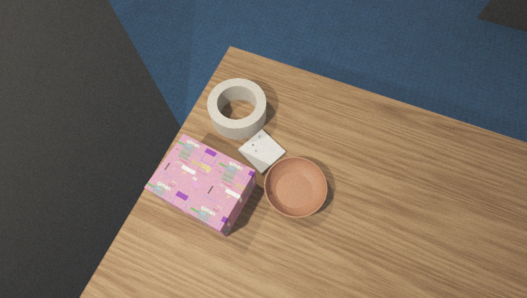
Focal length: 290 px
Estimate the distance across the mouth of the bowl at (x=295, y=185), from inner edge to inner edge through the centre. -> 11 cm
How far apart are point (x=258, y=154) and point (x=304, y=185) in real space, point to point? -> 10 cm
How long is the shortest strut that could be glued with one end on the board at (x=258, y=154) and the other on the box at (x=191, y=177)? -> 2 cm
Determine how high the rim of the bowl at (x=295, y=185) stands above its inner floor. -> 3 cm
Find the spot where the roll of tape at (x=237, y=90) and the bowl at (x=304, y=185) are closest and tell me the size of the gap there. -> 8 cm
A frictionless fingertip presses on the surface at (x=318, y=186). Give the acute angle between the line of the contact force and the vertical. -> 44 deg
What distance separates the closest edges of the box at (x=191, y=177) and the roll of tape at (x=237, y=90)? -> 5 cm
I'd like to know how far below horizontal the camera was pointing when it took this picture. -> 66 deg
